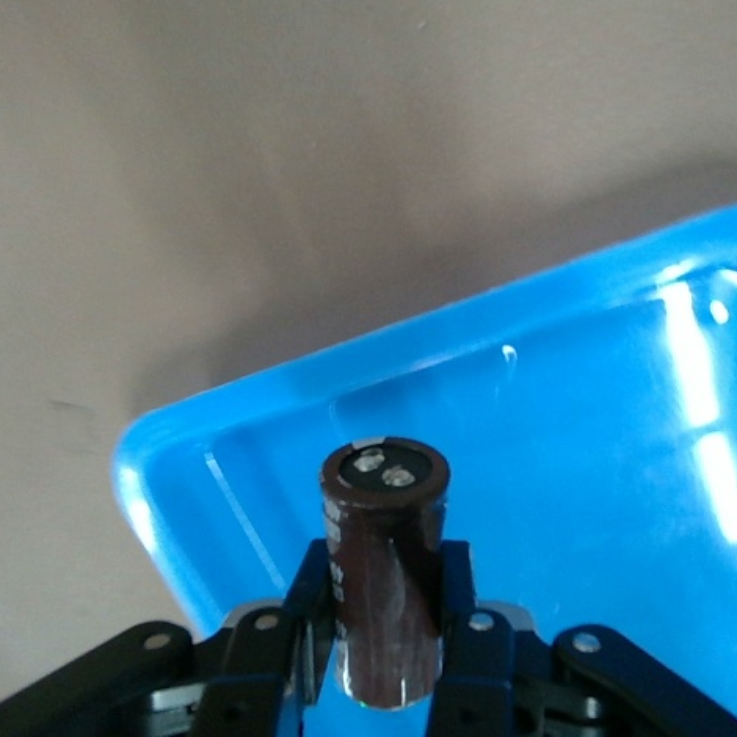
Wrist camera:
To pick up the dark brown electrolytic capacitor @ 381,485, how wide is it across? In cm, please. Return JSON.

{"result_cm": 2.4}

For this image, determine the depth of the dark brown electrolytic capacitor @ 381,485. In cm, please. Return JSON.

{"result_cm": 12.8}

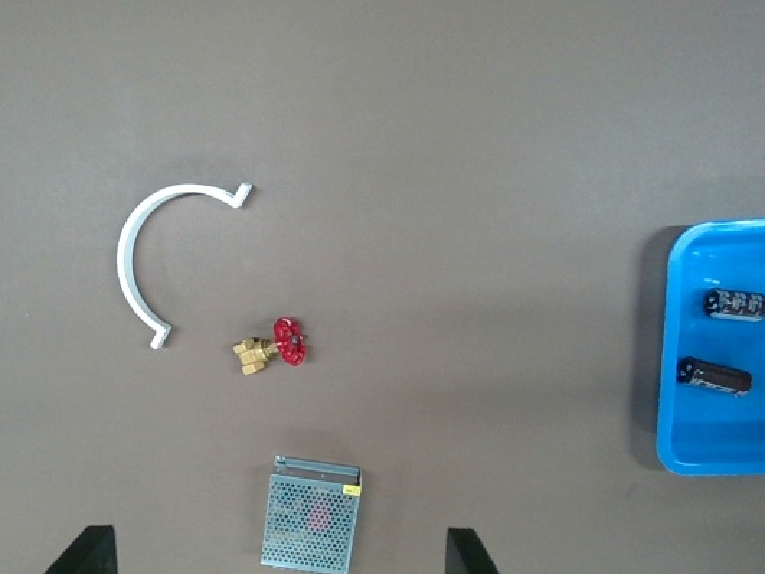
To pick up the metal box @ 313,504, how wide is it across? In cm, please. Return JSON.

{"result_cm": 9.8}

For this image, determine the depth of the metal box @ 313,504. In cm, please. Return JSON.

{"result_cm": 61.2}

